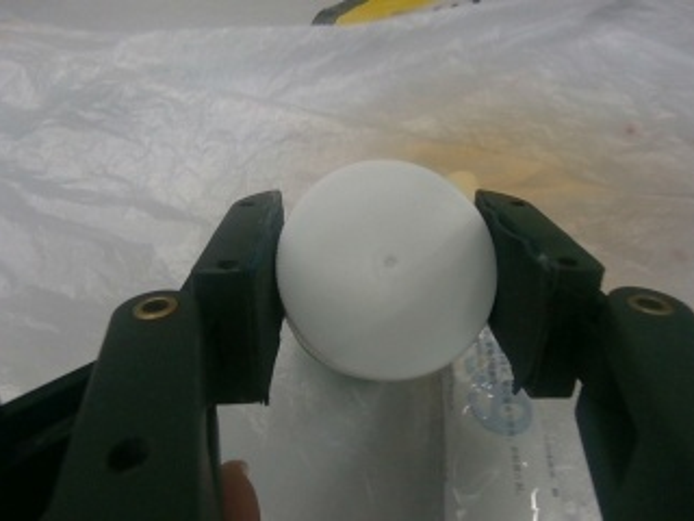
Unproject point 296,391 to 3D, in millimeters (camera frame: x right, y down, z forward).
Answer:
(-14, 37, 134)

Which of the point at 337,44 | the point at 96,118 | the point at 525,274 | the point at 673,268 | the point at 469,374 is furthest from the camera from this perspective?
the point at 337,44

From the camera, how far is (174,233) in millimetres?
165

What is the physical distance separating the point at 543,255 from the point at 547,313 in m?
0.010

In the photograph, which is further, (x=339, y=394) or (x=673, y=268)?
(x=673, y=268)

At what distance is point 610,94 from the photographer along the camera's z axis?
8.15 inches

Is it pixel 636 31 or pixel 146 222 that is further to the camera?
pixel 636 31

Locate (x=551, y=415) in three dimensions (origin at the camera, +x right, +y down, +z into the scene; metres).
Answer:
(0.055, 0.042, 0.125)

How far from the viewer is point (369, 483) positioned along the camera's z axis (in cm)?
12.0

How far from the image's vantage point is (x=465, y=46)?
0.755 ft

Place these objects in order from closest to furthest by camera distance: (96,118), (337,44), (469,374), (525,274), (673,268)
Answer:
(525,274) → (469,374) → (673,268) → (96,118) → (337,44)

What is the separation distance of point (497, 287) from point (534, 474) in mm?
54

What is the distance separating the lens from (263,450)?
0.410ft

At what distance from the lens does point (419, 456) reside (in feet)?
0.403

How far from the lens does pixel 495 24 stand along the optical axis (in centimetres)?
24.0

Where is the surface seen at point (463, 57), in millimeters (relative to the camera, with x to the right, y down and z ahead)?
(56, -98, 225)

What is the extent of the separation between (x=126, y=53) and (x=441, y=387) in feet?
0.684

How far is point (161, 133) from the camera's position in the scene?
192mm

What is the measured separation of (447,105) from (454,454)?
14.6 cm

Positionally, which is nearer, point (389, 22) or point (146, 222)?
point (146, 222)

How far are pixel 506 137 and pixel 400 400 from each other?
0.390ft

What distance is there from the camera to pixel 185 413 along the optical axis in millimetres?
57

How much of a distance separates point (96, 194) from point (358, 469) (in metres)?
0.136
